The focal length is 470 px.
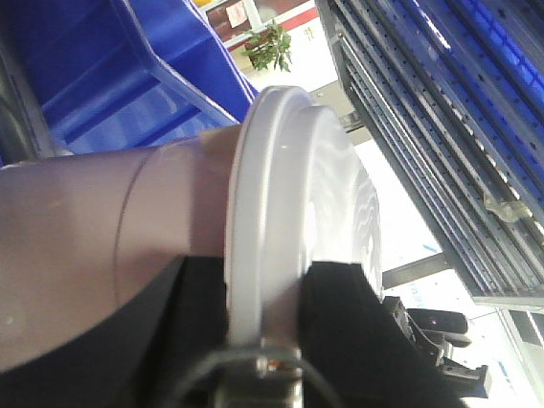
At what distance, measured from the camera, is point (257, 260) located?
4.00 inches

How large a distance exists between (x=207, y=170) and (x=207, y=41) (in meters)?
0.80

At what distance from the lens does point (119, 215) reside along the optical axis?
0.14 metres

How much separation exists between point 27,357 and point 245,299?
79 mm

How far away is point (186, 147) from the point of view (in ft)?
0.48

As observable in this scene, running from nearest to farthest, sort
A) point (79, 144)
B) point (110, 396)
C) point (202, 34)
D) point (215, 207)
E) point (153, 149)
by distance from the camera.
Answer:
point (110, 396) → point (215, 207) → point (153, 149) → point (79, 144) → point (202, 34)

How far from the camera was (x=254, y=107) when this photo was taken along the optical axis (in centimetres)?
11.8

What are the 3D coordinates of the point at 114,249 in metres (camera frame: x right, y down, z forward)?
(-0.044, 0.013, 0.132)

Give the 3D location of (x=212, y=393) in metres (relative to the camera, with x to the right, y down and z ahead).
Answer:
(-0.011, 0.035, 0.088)

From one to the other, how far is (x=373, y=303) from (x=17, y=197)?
0.387 ft

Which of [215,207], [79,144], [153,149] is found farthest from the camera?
[79,144]

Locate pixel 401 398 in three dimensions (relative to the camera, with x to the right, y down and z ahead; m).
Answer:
(0.019, 0.028, 0.070)

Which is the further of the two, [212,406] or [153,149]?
[153,149]

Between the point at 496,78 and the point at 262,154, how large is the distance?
54.8 cm

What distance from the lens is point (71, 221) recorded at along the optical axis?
0.14 m

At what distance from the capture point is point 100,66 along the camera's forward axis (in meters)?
0.44

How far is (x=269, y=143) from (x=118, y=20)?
15.67 inches

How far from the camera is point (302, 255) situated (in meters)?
0.11

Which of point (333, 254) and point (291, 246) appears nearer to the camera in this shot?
point (291, 246)

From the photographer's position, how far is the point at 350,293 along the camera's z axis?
0.10 metres

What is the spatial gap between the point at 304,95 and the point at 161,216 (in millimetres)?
51

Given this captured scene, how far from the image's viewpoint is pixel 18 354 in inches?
5.40

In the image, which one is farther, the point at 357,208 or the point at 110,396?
the point at 357,208
